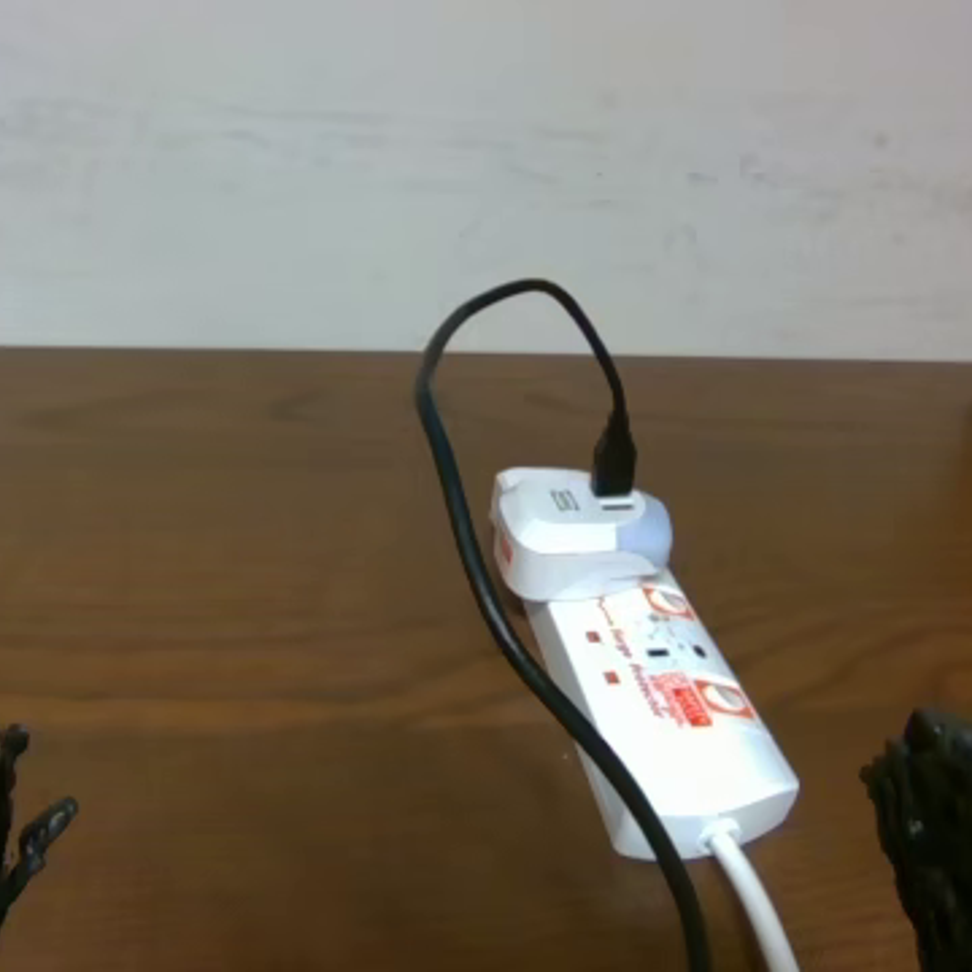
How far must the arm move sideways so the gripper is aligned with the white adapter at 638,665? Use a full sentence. Compared with the fingertips, the white adapter at 638,665 sits off to the side by 3.0 in right.
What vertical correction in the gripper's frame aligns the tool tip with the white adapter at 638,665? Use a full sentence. The TCP, moving up or down in the gripper's frame to center on the white adapter at 638,665, needs to go 5.0 in down.
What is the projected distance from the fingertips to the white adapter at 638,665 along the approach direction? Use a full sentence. Measured along the approach axis, the fingertips are short of the white adapter at 638,665 by 7.8 in.
